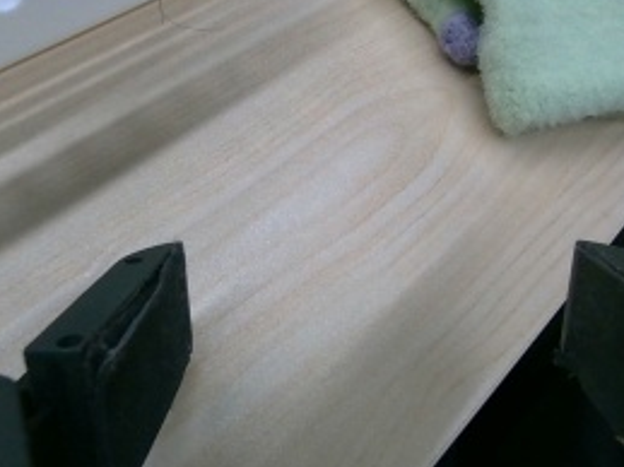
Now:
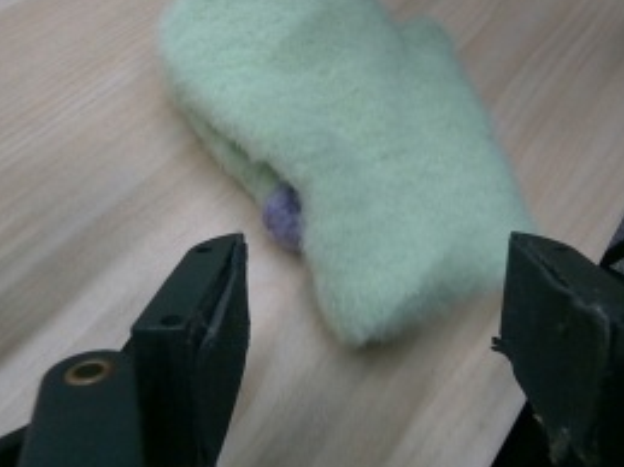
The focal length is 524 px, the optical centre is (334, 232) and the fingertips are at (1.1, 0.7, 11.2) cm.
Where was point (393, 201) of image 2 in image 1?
[557, 26]
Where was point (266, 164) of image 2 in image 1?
out of view
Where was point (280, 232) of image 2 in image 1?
[457, 44]
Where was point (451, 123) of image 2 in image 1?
out of view
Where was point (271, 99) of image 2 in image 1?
out of view
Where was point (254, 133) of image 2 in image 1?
out of view
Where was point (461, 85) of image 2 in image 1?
out of view
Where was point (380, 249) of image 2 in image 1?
[547, 56]
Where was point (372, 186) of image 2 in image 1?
[542, 11]
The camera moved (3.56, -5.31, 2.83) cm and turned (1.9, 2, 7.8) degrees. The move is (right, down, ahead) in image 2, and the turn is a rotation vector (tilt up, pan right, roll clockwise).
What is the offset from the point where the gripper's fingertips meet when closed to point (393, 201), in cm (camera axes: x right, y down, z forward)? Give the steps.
Same point in image 1: (557, 26)
Lens distortion: small
Corrected for the turn = (557, 26) rotated by (-1.9, -2, -7.8) degrees = (505, 22)
Parallax in y = 22 − 201 = -179 px
Pixels from centre = 22 − 232 = -210 px
Depth = (focal length × move down − pixels from centre × move ahead) ÷ parallax = (524 × (-5.31) − (-210) × 2.83) ÷ (-179) = (-2782.44 − (-594.3)) ÷ (-179) = -2188.14 ÷ (-179) = 12.2 cm
Right of the camera = (x − centre x) × depth ÷ focal length = (393 − 334) × 12.2 ÷ 524 = 1.4 cm
Down from the camera = (y − centre y) × depth ÷ focal length = (201 − 232) × 12.2 ÷ 524 = -0.7 cm
Offset = (right, down, depth) − fingertips = (1.4, -0.7, 12.2) − (1.1, 0.7, 11.2) = (0.3, -1.4, 1.0) cm
Between the fingers? maybe
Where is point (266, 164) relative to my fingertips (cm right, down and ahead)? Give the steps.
Same point in image 1: out of view, so can't triangulate
Depth by eye ≈ 13.0 cm
Right of the camera = (x − centre x) × depth ÷ focal length = (266 − 334) × 13.0 ÷ 524 = -1.7 cm
Down from the camera = (y − centre y) × depth ÷ focal length = (164 − 232) × 13.0 ÷ 524 = -1.7 cm
Offset = (right, down, depth) − fingertips = (-1.7, -1.7, 13.0) − (1.1, 0.7, 11.2) = (-2.8, -2.4, 1.8) cm
Between the fingers? no
